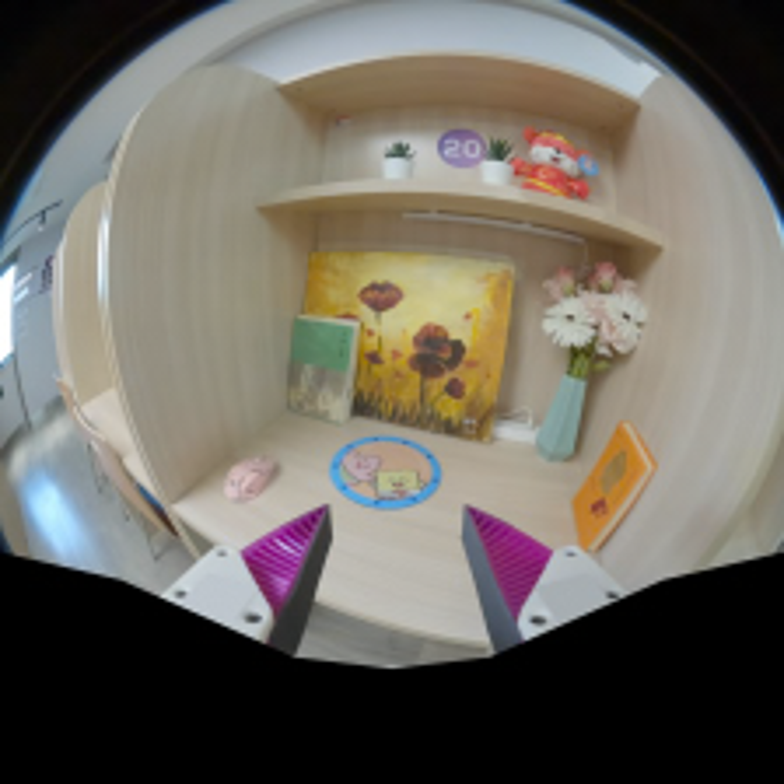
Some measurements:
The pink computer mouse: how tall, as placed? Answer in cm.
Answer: Its top is 4.0cm up.
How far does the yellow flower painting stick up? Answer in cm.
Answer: It's 38.0cm tall.
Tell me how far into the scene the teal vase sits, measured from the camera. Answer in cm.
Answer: I'd estimate 57.3cm.
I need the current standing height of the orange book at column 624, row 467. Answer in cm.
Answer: Its top is 19.2cm up.
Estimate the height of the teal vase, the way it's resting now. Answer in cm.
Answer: It stands 19.2cm high.
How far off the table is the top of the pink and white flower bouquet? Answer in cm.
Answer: Its top is 42.0cm up.
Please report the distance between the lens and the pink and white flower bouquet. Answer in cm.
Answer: Estimated at 43.4cm.
